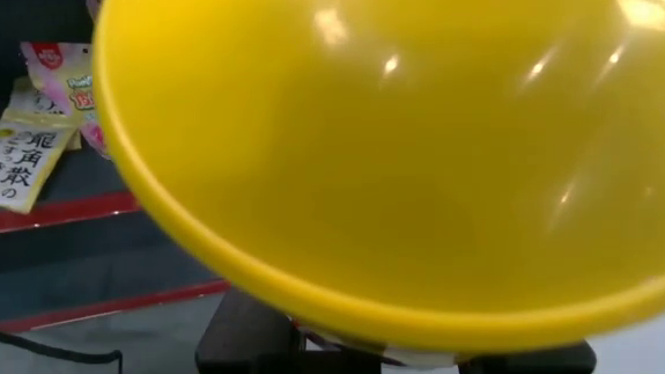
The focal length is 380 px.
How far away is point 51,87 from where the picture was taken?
1.865 ft

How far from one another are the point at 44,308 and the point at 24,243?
0.185 m

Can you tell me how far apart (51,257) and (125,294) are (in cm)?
21.9

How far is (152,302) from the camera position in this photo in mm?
983

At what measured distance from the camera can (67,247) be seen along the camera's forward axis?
39.05 inches

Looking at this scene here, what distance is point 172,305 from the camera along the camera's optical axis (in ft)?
3.409

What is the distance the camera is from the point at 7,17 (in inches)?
25.72

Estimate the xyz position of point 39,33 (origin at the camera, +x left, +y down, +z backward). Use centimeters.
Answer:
(52.1, -27.5, -68.5)

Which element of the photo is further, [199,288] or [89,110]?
[199,288]

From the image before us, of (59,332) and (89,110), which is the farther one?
(59,332)

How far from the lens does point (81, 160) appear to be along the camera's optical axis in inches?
26.55

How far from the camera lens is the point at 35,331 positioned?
38.65 inches

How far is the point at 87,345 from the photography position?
0.982 meters

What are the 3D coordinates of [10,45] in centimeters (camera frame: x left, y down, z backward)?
(58.0, -25.5, -69.5)

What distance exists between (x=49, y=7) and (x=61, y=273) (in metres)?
0.640

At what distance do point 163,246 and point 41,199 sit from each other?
0.398m
